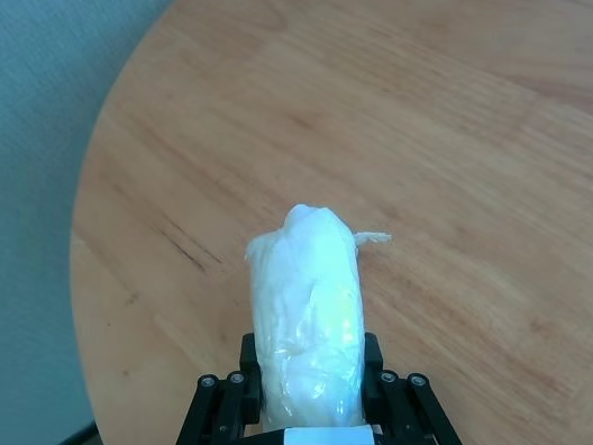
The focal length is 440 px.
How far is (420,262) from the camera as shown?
212 millimetres

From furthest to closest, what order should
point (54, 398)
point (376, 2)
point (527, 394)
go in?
point (54, 398) → point (376, 2) → point (527, 394)

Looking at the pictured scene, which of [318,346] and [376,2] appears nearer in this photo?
[318,346]

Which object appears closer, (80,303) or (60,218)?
(80,303)

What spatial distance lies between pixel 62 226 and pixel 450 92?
0.434 meters

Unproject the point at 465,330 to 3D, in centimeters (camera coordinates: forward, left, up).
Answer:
(19.4, -7.4, -4.7)

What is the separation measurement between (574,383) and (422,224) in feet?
0.297

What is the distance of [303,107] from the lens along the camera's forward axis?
10.70 inches

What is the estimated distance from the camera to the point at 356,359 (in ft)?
0.485

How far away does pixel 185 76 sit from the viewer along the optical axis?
0.304 meters

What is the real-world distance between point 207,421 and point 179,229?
0.137 m

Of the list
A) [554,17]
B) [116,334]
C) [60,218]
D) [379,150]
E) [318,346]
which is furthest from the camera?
[60,218]

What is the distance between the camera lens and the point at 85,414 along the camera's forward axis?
33.53 inches

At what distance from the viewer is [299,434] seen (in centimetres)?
10.6

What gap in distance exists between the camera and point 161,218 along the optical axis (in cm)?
25.0

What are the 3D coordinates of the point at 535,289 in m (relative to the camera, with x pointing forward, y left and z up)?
(0.197, -0.106, -0.030)

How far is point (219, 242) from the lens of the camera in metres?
0.236

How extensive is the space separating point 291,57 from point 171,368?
0.681ft

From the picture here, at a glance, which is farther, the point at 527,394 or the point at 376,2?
the point at 376,2

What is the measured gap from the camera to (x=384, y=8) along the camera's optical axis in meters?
0.302

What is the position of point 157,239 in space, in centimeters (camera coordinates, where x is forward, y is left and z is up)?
(24.3, 7.7, -1.0)

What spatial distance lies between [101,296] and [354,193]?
14.6 cm

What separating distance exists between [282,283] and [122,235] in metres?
0.132
